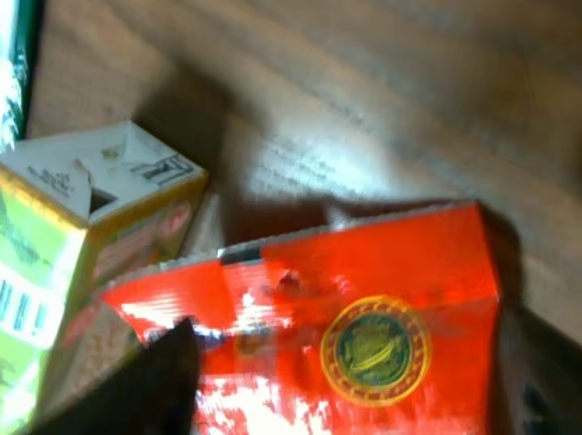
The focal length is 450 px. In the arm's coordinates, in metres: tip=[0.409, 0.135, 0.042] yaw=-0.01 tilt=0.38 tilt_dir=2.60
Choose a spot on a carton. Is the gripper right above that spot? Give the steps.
Carton: at (85, 198)
Spot straight below the gripper: (372, 293)
Offset right in the picture ≈ -0.073 m
Offset up in the picture ≈ 0.023 m
Picture right, in the arm's axes = (cos(yaw), sin(yaw)) = (cos(-0.01), sin(-0.01)) = (1.000, -0.010)
Picture up, in the arm's axes = (-sin(yaw), cos(yaw)) = (0.010, 1.000)
Move = offset right × picture right + offset up × picture up = -0.073 × (1.000, -0.010) + 0.023 × (0.010, 1.000) = (-0.073, 0.024) m
Goal = tip + move = (0.409, 0.135) + (-0.073, 0.024) = (0.336, 0.159) m
Length of the move = √((-0.073)² + 0.024²) = 0.077 m
Lined up (within 0.02 m)? 0.077 ≥ 0.02, so no
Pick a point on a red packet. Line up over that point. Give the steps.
Red packet: at (342, 315)
Spot straight below the gripper: (372, 293)
Offset right in the picture ≈ -0.007 m
Offset up in the picture ≈ -0.006 m
Picture right, in the arm's axes = (cos(yaw), sin(yaw)) = (cos(-0.01), sin(-0.01)) = (1.000, -0.010)
Picture up, in the arm's axes = (-sin(yaw), cos(yaw)) = (0.010, 1.000)
Move = offset right × picture right + offset up × picture up = -0.007 × (1.000, -0.010) + (-0.006) × (0.010, 1.000) = (-0.007, -0.006) m
Goal = tip + move = (0.409, 0.135) + (-0.007, -0.006) = (0.402, 0.129) m
Length of the move = √((-0.007)² + (-0.006)²) = 0.009 m
Already lined up (within 0.02 m)? 0.009 < 0.02, so yes
